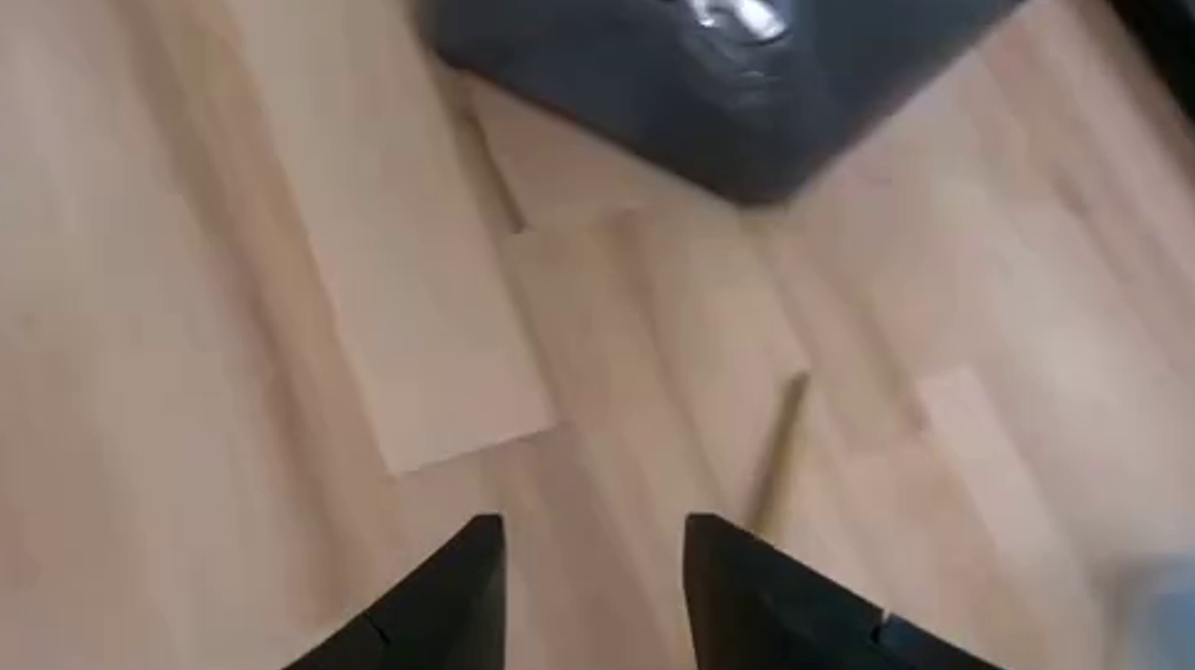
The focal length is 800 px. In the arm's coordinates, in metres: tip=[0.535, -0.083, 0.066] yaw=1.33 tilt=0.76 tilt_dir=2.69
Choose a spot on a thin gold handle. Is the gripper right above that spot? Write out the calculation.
Thin gold handle: pixel (779, 461)
Spot straight below the gripper: (519, 608)
Offset right in the picture ≈ 0.065 m
Offset up in the picture ≈ 0.038 m
Picture right, in the arm's axes = (cos(yaw), sin(yaw)) = (cos(1.33), sin(1.33)) = (0.238, 0.971)
Picture up, in the arm's axes = (-sin(yaw), cos(yaw)) = (-0.971, 0.238)
Move = offset right × picture right + offset up × picture up = 0.065 × (0.238, 0.971) + 0.038 × (-0.971, 0.238) = (-0.021, 0.072) m
Target = tip + move = (0.535, -0.083) + (-0.021, 0.072) = (0.514, -0.011) m
Distance to move = √((-0.021)² + 0.072²) = 0.075 m
Lined up (within 0.02 m)? 0.075 ≥ 0.02, so no
